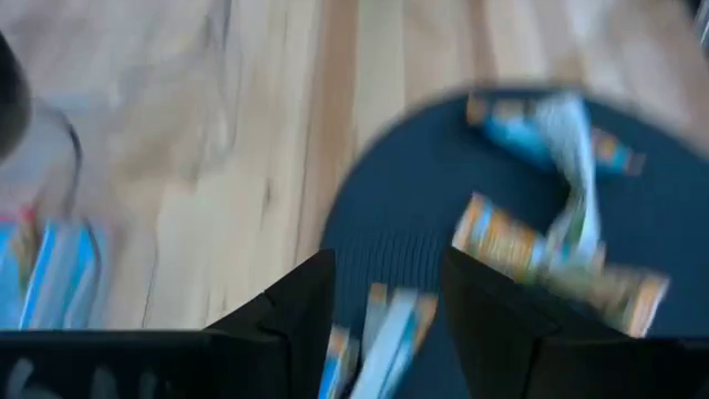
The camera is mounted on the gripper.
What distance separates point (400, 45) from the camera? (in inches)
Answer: Somewhere near 13.4 inches.
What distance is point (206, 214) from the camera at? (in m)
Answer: The camera is 0.253 metres from point (206, 214).
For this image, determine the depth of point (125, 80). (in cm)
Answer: Roughly 29.4 centimetres from the viewpoint.
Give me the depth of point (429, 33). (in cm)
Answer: Roughly 35.2 centimetres from the viewpoint.
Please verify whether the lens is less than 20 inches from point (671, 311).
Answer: yes
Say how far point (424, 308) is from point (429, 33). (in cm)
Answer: Roughly 26.7 centimetres in a straight line.
